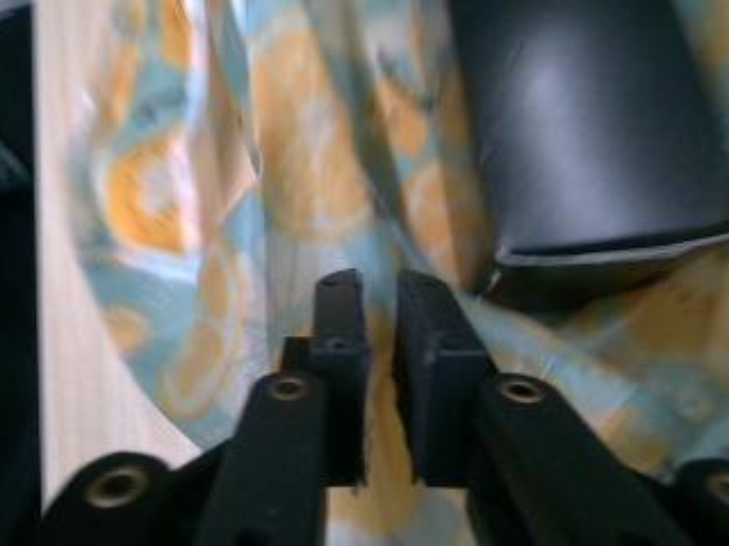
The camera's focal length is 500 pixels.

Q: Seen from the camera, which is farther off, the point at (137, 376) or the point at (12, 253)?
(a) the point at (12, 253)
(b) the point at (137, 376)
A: (a) the point at (12, 253)
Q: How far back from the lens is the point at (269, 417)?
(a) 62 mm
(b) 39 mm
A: (a) 62 mm
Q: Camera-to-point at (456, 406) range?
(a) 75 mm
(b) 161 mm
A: (a) 75 mm
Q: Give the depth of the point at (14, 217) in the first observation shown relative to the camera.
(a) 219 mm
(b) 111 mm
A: (a) 219 mm
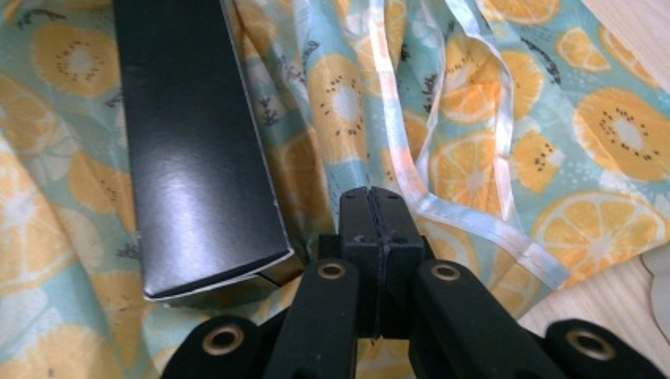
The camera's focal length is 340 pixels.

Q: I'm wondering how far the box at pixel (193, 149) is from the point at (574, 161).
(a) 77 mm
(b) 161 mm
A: (b) 161 mm
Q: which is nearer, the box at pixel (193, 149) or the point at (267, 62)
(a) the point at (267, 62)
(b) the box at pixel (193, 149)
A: (b) the box at pixel (193, 149)
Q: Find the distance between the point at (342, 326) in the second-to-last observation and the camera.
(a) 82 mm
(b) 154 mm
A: (a) 82 mm
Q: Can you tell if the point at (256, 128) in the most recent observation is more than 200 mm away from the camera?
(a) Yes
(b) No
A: (b) No
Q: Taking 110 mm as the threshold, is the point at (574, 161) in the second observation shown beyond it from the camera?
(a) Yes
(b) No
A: (a) Yes
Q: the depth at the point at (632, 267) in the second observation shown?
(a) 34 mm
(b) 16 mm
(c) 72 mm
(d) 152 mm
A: (d) 152 mm
